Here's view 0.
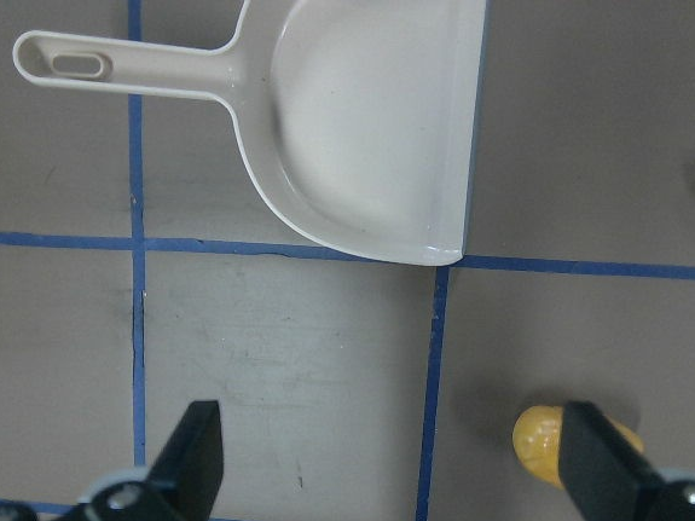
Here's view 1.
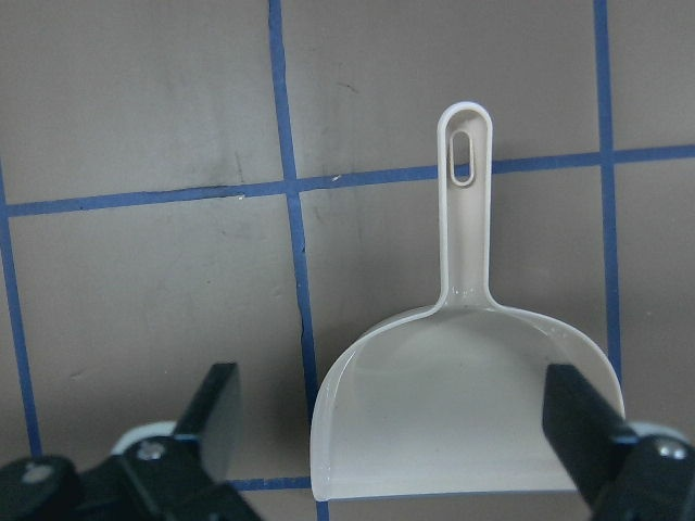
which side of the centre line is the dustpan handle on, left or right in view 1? right
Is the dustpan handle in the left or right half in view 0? left
